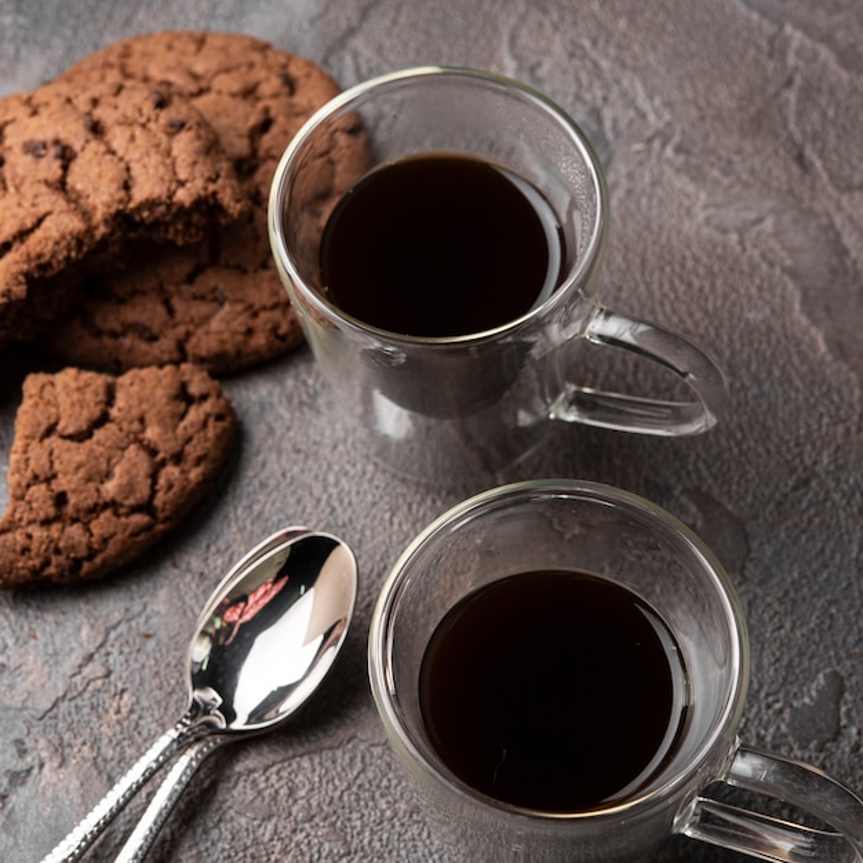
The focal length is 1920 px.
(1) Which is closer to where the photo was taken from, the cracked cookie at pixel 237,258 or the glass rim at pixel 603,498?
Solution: the glass rim
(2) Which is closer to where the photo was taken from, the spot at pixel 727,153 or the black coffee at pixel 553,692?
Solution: the black coffee at pixel 553,692
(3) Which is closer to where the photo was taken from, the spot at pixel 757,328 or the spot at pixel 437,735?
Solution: the spot at pixel 437,735
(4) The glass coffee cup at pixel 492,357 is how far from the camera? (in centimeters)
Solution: 38.0 centimeters
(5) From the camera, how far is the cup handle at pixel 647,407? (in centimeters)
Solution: 41.1 centimeters
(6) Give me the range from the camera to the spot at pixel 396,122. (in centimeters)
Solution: 41.8 centimeters
